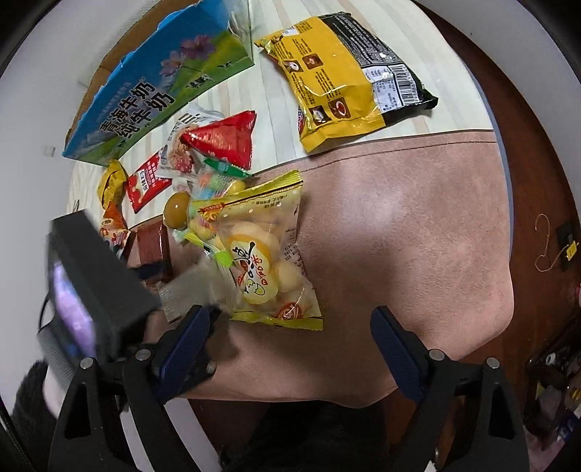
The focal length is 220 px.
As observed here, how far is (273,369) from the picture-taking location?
0.211 m

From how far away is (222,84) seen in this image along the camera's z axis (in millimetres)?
226

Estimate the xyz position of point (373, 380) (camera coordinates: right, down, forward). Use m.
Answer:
(0.084, 0.132, 0.180)

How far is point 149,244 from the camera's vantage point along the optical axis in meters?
0.253

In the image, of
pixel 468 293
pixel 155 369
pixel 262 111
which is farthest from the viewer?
pixel 262 111

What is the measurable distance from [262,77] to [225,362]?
0.337m

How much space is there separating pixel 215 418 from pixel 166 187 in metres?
1.237

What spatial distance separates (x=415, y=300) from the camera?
171 millimetres

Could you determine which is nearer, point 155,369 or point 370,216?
point 155,369

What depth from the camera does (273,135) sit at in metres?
0.206

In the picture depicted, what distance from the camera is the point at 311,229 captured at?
0.200 m

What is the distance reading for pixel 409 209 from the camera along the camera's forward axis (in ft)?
0.566

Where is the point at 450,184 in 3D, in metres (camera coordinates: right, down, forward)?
(0.147, -0.055, 0.160)

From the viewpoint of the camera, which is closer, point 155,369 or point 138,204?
point 155,369

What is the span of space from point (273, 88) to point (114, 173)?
0.279 meters

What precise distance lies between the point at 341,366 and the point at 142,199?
32.4cm

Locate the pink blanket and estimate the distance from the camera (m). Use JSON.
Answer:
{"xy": [418, 224], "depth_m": 0.171}

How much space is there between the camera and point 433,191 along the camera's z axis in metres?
0.165
